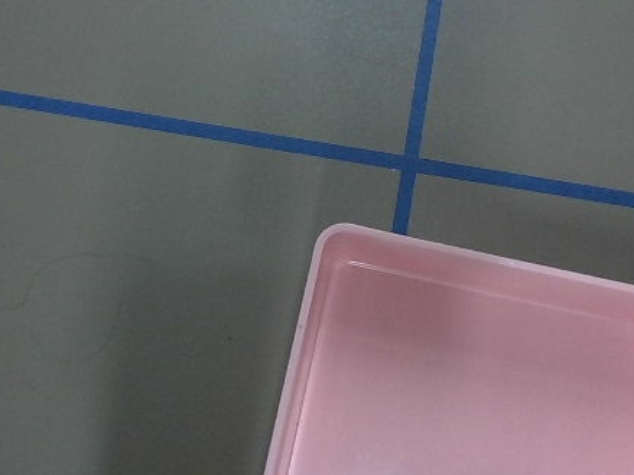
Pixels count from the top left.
[request] What's the distance from my viewpoint to the spot at pixel (536, 19)?
Options: 22.3 cm | 45.5 cm
[reply] 45.5 cm
[request] The spot at pixel (103, 233) — depth?
Options: 77.5 cm | 44.1 cm
[reply] 44.1 cm
[request] What is the depth value of the spot at pixel (348, 48)?
Options: 23.6 cm | 45.4 cm
[reply] 45.4 cm
[request] How far away does the spot at pixel (429, 207) sit from the point where this was shot?
Options: 95.0 cm | 204.3 cm | 20.5 cm | 44.2 cm
[reply] 44.2 cm
[request] Checking: how far is the spot at pixel (140, 327) from the spot at pixel (348, 48)?
Options: 11.3 cm | 47.8 cm | 5.5 cm | 23.2 cm
[reply] 23.2 cm
[request] dist the spot at pixel (103, 233) to the spot at pixel (429, 207)?
Options: 21.6 cm | 43.1 cm
[reply] 21.6 cm
[request] The spot at pixel (140, 327): less than 30 cm from camera?
Options: No | Yes
[reply] No
[request] What depth does the camera see the spot at pixel (276, 120) at?
Options: 44.9 cm | 29.7 cm
[reply] 44.9 cm
